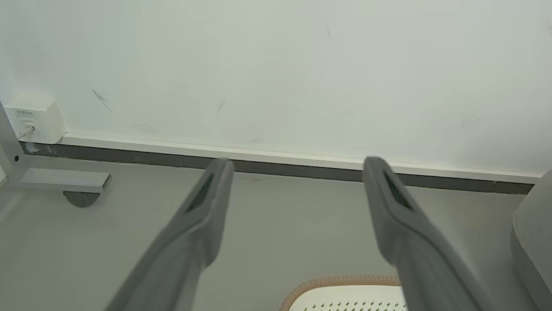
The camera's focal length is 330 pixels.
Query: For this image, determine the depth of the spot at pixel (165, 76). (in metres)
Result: 0.693 m
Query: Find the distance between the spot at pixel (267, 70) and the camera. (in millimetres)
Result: 676 mm
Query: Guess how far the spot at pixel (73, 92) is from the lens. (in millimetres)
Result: 723 mm
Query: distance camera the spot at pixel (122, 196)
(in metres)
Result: 0.751 m
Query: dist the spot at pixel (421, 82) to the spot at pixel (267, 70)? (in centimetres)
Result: 33.0 cm
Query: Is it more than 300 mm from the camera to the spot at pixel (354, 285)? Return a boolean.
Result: true
